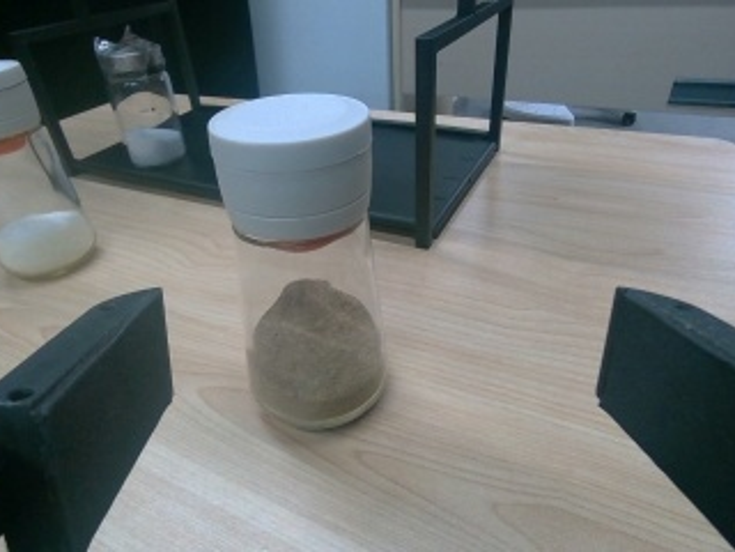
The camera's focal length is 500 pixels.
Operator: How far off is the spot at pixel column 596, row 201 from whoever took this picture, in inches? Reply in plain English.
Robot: The distance from the camera to the spot at pixel column 596, row 201 is 16.9 inches.
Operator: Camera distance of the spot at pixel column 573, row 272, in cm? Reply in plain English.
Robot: Looking through the camera, the spot at pixel column 573, row 272 is about 34.7 centimeters away.
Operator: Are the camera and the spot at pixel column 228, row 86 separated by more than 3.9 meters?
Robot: Nope
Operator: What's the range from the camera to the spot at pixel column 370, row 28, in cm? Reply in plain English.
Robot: In camera coordinates, the spot at pixel column 370, row 28 has a depth of 168.6 centimeters.
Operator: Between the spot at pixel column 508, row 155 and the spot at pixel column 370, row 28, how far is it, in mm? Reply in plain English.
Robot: The 3D distance between the spot at pixel column 370, row 28 and the spot at pixel column 508, row 155 comes to 1369 millimeters.
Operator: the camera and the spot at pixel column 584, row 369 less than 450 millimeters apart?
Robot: Yep
